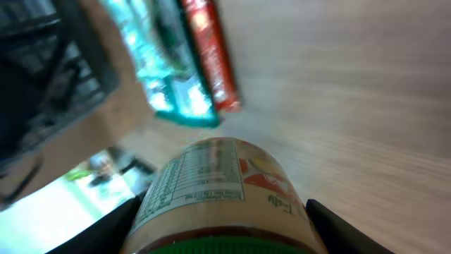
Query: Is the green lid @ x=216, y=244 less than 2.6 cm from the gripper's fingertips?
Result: No.
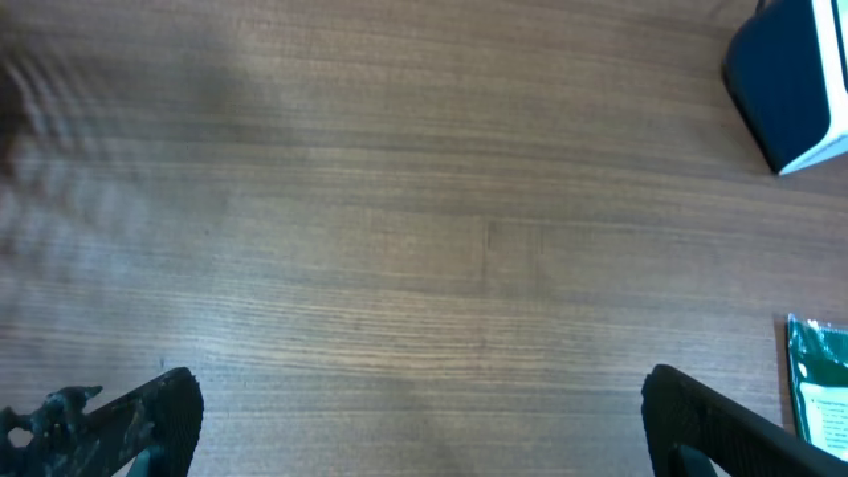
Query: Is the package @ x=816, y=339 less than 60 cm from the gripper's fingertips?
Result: Yes.
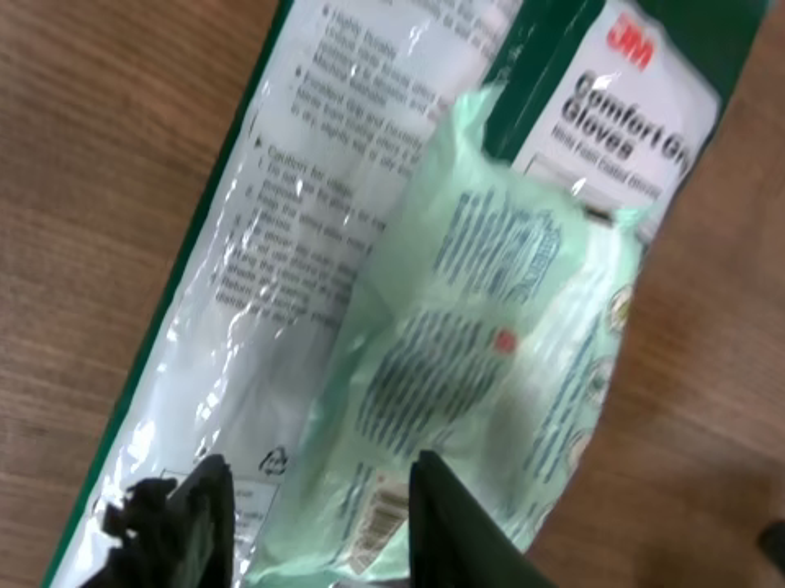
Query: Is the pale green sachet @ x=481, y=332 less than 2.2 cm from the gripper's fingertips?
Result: No.
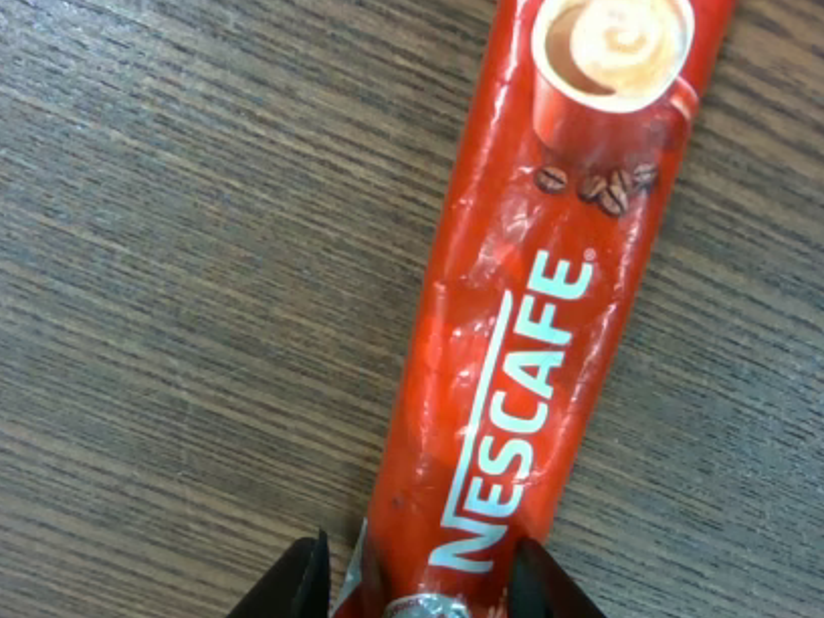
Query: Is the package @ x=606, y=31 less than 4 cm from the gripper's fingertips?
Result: No.
